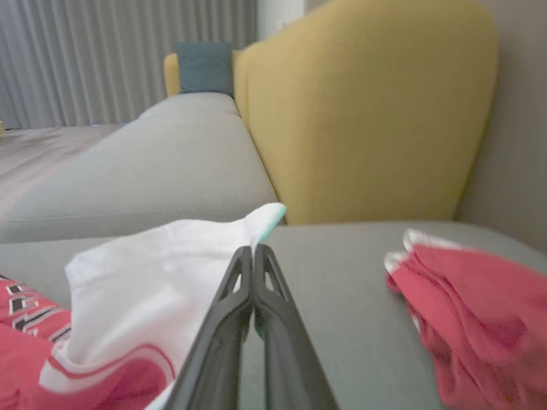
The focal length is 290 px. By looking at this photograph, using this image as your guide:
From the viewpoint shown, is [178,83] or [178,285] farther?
[178,83]

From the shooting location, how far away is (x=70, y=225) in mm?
502

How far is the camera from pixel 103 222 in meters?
0.512

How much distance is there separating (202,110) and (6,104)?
304.3 cm

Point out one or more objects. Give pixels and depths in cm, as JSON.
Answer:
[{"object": "smooth mustard backrest", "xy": [374, 107], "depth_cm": 45.8}]

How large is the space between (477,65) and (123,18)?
3.509m

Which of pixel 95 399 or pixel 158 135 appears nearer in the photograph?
pixel 95 399

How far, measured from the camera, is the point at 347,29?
425 mm

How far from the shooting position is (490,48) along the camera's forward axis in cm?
45.3

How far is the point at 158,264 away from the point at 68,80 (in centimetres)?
387.9

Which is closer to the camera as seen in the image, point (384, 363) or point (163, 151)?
point (384, 363)

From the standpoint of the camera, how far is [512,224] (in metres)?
0.482

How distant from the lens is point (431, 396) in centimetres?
18.2

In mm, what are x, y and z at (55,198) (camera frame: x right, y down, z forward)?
(-425, -14, 536)

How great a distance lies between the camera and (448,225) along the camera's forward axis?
0.450m

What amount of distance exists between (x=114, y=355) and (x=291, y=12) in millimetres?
2245

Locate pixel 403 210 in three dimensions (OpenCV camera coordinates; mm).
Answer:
(230, 10, 538)

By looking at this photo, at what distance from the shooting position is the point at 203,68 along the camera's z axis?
97.21 inches
